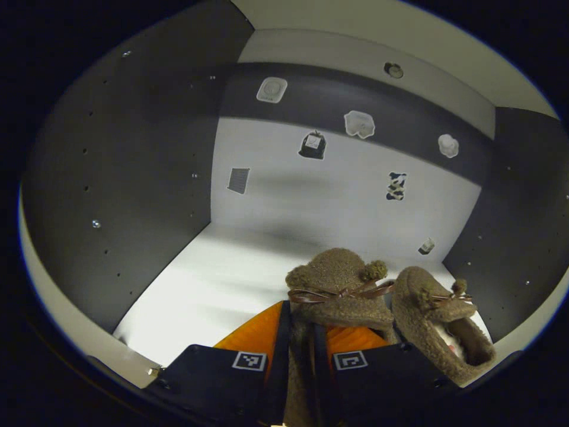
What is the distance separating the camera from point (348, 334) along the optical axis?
0.244 feet

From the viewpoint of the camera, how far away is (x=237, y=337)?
7.1 centimetres

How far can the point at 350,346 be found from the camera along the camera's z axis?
0.207 ft

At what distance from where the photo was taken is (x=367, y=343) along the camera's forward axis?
63 mm

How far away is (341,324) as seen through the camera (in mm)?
83

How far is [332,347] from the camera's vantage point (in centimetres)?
6.6

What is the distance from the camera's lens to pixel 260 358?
1.93 inches

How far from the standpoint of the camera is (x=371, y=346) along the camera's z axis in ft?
0.20
